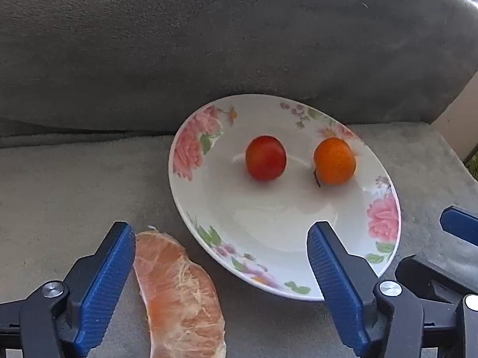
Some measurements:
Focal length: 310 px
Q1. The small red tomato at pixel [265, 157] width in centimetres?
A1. 3.0 centimetres

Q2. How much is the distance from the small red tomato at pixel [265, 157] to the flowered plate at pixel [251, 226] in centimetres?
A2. 5.1 centimetres

